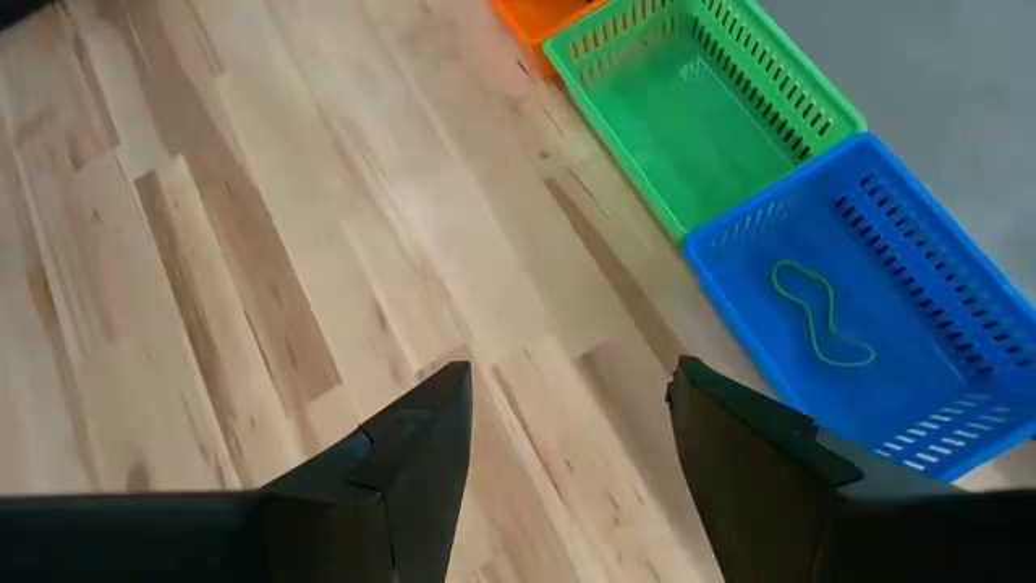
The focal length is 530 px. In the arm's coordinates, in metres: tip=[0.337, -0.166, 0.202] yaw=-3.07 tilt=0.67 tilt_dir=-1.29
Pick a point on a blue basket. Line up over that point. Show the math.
Blue basket: at (858, 308)
Where the gripper would land: (605, 427)
Offset right in the image ≈ 0.145 m
Offset up in the image ≈ 0.063 m
Image right, in the arm's axes = (cos(yaw), sin(yaw)) = (cos(-3.07), sin(-3.07)) = (-0.997, -0.072)
Image up, in the arm's axes = (-sin(yaw), cos(yaw)) = (0.072, -0.997)
Move = offset right · image right + offset up · image up = 0.145 · (-0.997, -0.072) + 0.063 · (0.072, -0.997) = (-0.140, -0.073) m
Target = tip + move = (0.337, -0.166) + (-0.140, -0.073) = (0.197, -0.239) m
Distance to move = √((-0.140)² + (-0.073)²) = 0.158 m
Lined up before moving (within 0.02 m)? 0.158 ≥ 0.02, so no
